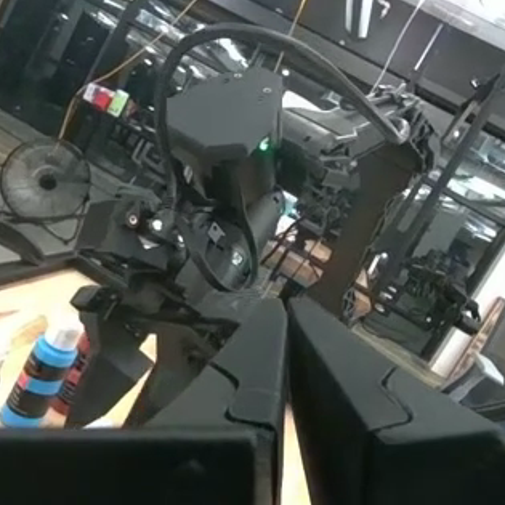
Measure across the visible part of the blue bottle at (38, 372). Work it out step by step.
Actual size ≈ 3.3 cm
Edges: (24, 365), (61, 384)
Size in pixels = √((61 - 24)² + (384 - 365)²) = 42 px
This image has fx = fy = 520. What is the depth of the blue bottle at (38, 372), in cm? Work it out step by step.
Depth = focal length × actual size / size in pixels = 520 × 3.3 / 42 = 40.9 cm
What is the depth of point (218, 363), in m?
0.074
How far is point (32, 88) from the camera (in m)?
4.174
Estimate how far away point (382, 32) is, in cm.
373.2
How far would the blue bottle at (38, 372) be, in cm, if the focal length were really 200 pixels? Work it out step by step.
Depth = focal length × actual size / size in pixels = 200 × 3.3 / 42 = 15.7 cm
